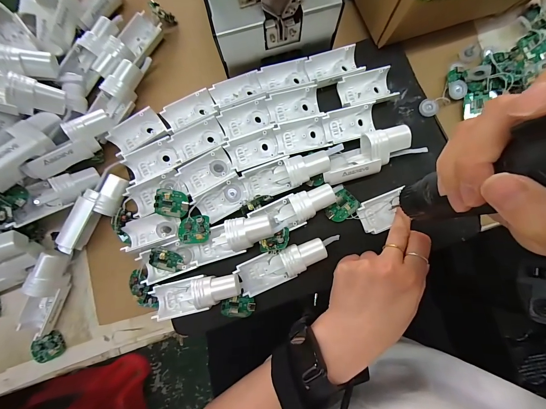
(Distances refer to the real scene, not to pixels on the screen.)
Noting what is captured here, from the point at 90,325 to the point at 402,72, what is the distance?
45.8cm

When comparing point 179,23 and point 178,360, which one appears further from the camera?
point 178,360

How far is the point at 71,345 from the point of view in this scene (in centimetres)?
29.9

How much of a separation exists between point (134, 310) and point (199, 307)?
152 millimetres

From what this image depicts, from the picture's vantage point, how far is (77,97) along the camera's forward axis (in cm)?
29.3

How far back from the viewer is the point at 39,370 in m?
0.291

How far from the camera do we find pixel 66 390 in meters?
0.867

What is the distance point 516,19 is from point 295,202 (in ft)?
1.132

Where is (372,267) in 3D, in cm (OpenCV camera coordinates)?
(8.6, 5.4, 22.8)

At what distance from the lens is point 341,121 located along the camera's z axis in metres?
0.297

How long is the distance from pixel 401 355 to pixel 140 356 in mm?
945

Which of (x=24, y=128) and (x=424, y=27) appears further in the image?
(x=424, y=27)

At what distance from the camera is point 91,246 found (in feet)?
1.001

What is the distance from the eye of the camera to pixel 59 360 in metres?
0.295

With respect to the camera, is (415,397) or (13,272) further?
(13,272)

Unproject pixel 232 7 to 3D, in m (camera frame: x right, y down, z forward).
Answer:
(-0.038, -0.185, 0.250)

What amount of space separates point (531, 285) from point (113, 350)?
1.270 feet

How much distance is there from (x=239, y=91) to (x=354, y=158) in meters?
0.147

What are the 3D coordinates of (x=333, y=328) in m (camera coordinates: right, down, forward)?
(0.053, 0.108, 0.232)

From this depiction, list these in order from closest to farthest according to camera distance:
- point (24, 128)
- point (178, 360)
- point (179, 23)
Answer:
point (24, 128)
point (179, 23)
point (178, 360)

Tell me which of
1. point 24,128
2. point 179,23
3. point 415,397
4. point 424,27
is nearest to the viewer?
point 415,397

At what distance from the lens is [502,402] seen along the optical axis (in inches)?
9.08

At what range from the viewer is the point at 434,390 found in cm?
23.2
